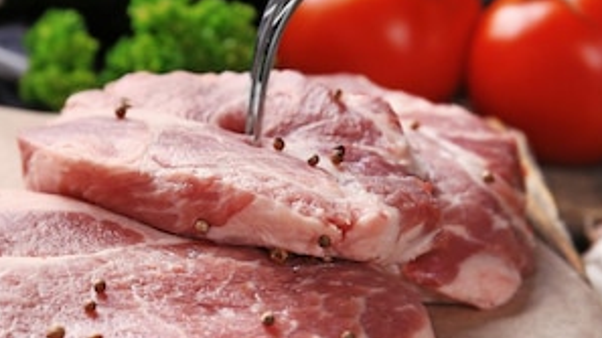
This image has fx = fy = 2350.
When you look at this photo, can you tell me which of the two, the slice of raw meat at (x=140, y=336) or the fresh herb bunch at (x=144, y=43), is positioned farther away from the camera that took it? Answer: The fresh herb bunch
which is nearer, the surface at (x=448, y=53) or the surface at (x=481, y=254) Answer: The surface at (x=481, y=254)
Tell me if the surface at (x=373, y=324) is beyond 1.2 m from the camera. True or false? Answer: False
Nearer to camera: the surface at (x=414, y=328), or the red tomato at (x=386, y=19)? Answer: The surface at (x=414, y=328)
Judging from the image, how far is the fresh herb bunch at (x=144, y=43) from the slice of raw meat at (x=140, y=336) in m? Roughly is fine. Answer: 0.20 m
